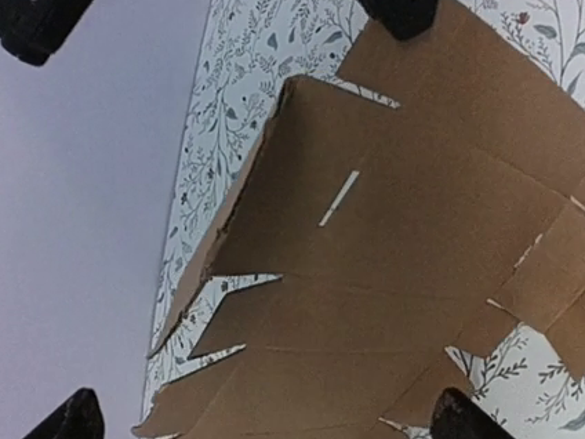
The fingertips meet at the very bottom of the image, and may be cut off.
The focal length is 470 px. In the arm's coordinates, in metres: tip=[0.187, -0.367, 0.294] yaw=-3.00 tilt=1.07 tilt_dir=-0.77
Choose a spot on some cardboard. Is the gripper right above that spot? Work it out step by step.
Cardboard: at (465, 235)
Spot straight below the gripper: (565, 342)
Error right in the picture ≈ -0.019 m
Error up in the picture ≈ 0.064 m
Picture right, in the arm's axes = (cos(yaw), sin(yaw)) = (cos(-3.00), sin(-3.00)) = (-0.990, -0.141)
Picture up, in the arm's axes = (-sin(yaw), cos(yaw)) = (0.141, -0.990)
Move = error right * picture right + error up * picture up = -0.019 * (-0.990, -0.141) + 0.064 * (0.141, -0.990) = (0.028, -0.061) m
New position = tip + move = (0.187, -0.367) + (0.028, -0.061) = (0.215, -0.428) m
Length of the move = sqrt(0.028^2 + (-0.061)^2) = 0.067 m
Lined up (within 0.02 m)? 0.067 >= 0.02, so no
